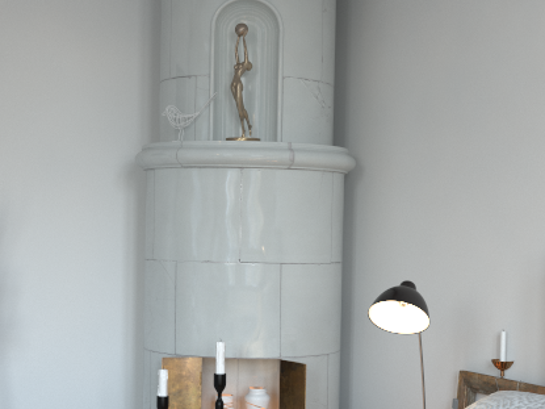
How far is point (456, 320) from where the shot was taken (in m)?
3.70

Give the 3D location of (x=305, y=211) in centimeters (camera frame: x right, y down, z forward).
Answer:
(11, 2, 390)

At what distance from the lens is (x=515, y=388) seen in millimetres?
3365

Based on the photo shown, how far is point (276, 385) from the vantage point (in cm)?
406

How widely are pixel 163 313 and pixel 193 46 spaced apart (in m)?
0.90

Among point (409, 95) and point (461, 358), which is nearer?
point (461, 358)

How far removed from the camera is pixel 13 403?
4239mm

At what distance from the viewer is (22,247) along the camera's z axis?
4.26m

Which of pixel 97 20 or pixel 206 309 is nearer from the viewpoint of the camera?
pixel 206 309

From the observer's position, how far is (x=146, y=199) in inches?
162

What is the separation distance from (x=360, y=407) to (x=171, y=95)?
131cm

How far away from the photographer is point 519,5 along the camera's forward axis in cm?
348

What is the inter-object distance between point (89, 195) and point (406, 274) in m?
1.24

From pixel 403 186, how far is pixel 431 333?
52 cm

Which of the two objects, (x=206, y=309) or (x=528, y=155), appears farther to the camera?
(x=206, y=309)

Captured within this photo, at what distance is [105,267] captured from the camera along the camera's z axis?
4.40m

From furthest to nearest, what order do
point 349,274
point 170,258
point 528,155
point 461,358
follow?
point 349,274, point 170,258, point 461,358, point 528,155

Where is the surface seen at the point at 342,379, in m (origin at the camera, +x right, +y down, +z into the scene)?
(0.26, 0.66, 4.36)

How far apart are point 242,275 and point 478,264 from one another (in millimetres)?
770

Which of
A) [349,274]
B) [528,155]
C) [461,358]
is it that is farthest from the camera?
[349,274]

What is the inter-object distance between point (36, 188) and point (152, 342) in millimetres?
761

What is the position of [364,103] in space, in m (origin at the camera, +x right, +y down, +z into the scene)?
(0.33, -0.36, 4.27)

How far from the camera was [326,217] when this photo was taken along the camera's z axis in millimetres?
3973
